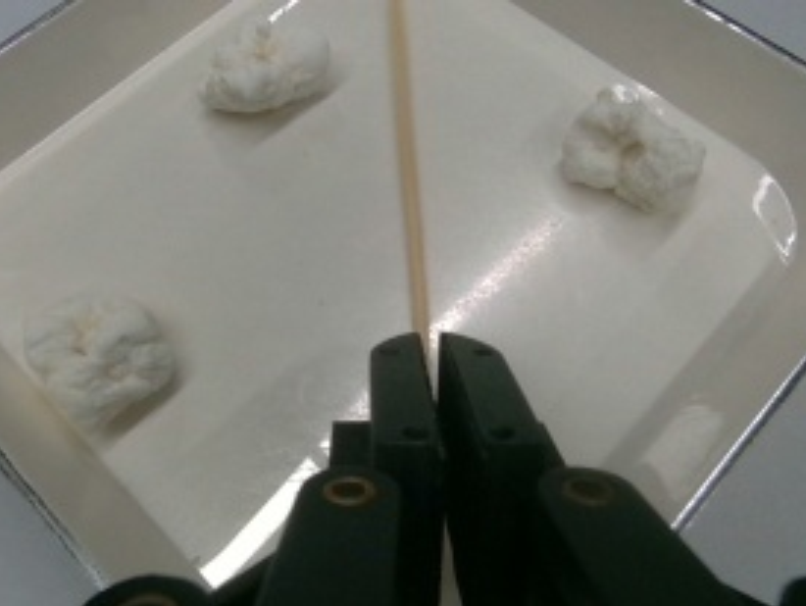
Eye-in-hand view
**Want the tray near x=60, y=183 closer to the image centre? Push it from which side, left or right? Answer in JSON.**
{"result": "left"}

**If the tray near x=60, y=183 were slid straight up to the top edge of the photo, would it still be in the right half? Answer in JSON.**
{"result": "no"}

